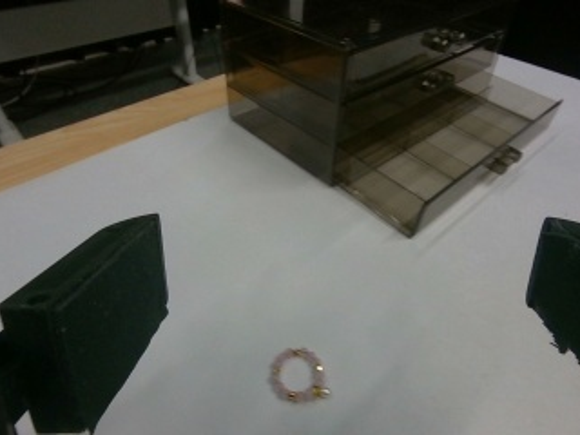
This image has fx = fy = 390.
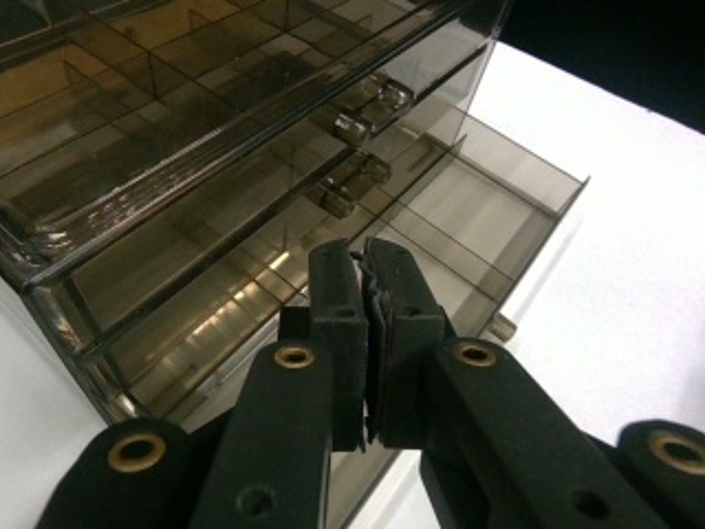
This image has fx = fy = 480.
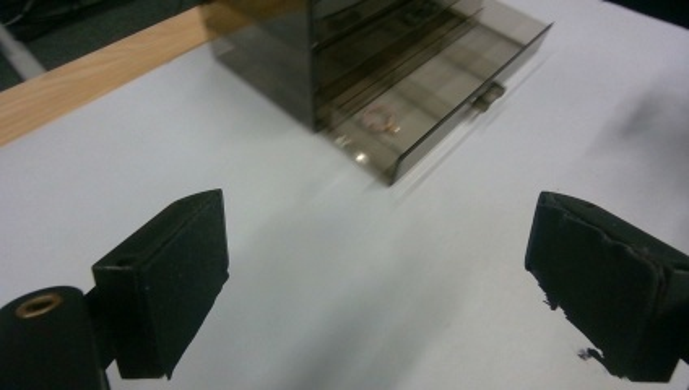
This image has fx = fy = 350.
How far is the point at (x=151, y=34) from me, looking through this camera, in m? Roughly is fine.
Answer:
0.37 metres
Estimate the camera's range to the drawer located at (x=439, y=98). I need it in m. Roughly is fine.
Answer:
0.29 metres
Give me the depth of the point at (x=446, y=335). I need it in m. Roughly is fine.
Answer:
0.19 metres
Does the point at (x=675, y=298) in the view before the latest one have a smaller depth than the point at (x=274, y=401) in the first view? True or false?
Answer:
false
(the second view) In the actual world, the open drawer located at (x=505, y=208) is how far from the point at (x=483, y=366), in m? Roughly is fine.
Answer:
0.21 metres
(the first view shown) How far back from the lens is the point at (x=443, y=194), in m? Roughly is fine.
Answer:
0.25 metres
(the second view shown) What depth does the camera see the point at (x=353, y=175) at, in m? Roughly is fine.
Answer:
0.19 metres
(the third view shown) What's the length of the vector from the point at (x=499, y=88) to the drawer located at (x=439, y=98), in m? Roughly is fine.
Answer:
0.05 metres
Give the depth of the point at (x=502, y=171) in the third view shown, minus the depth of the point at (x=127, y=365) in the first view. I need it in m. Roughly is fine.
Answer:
0.18 metres
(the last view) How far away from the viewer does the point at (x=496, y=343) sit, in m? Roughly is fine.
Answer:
0.19 metres
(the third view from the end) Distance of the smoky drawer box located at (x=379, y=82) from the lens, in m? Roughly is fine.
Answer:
0.27 metres
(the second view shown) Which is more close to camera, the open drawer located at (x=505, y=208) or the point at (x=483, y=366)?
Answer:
the point at (x=483, y=366)
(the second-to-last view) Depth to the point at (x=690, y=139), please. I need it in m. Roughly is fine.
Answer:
0.34 metres
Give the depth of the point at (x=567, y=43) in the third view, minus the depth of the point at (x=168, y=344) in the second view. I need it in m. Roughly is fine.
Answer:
0.20 metres
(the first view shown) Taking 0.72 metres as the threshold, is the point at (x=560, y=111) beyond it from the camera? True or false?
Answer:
false
